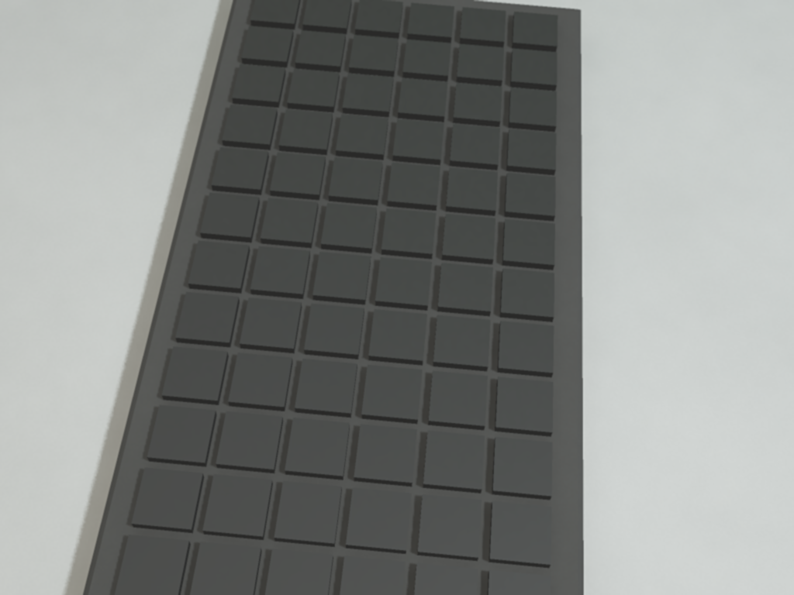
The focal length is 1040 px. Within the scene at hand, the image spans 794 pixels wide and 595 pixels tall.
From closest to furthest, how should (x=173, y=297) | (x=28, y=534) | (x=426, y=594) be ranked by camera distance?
(x=426, y=594)
(x=28, y=534)
(x=173, y=297)

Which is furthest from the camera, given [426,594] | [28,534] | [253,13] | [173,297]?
[253,13]

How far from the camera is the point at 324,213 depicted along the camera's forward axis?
334mm

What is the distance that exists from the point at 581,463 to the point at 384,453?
0.056m

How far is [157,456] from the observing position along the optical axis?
0.935 ft

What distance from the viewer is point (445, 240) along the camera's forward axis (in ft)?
1.070

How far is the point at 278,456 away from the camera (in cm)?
28.9

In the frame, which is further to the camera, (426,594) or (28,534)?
(28,534)

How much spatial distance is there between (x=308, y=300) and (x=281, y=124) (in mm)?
72

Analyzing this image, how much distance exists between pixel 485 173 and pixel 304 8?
3.97 inches

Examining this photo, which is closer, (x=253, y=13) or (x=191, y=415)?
(x=191, y=415)

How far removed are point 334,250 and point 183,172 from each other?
2.73 inches

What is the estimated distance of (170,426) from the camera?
0.951 ft

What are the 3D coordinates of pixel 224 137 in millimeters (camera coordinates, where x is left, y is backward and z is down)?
(57, -346, -53)

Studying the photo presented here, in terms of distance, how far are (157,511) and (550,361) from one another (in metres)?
0.119

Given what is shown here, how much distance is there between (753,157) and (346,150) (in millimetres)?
146

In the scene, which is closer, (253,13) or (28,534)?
(28,534)

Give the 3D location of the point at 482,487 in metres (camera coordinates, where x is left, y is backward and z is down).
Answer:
(-0.024, -0.286, 0.052)

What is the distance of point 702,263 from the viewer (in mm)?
345

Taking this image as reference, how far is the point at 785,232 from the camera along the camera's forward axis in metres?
0.353

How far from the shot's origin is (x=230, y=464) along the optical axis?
28.4 cm

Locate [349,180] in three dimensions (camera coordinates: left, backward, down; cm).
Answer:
(1.5, -33.8, -3.8)

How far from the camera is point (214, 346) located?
1.007 ft
